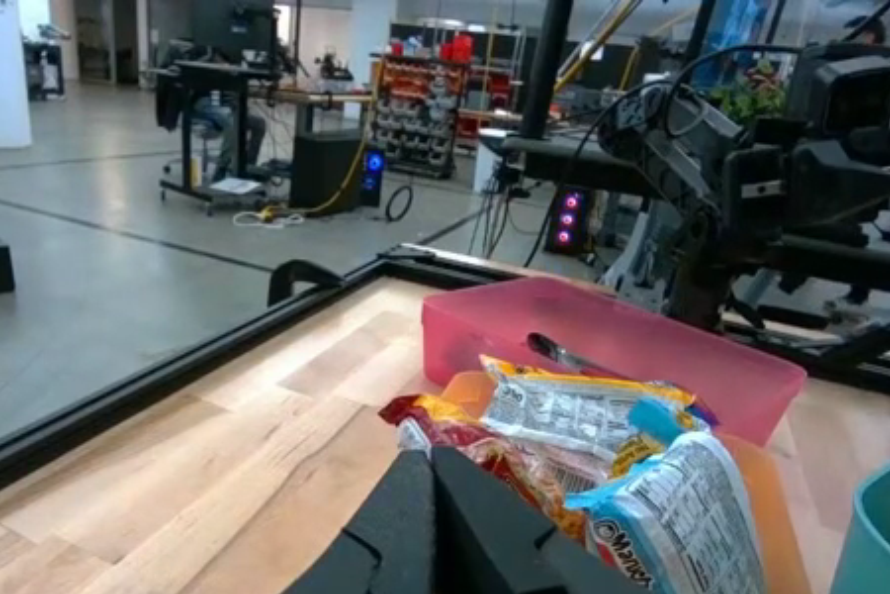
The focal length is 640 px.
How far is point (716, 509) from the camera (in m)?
0.24
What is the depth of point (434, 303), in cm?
55.7
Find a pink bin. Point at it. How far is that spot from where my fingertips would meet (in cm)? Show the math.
Where the fingertips would meet: at (425, 474), depth ≈ 11.0 cm
Pink bin: at (582, 323), depth ≈ 57.6 cm
Forward = object depth - fingertip depth = 57.6 - 11.0 = 46.6 cm
Right of the fingertips ≈ 18.5 cm
Down from the fingertips ≈ -5.4 cm
Total distance = √(forward² + right² + down²) = √(46.6² + 18.5² + (-5.4)²) = 50.4 cm
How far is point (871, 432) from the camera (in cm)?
54.6
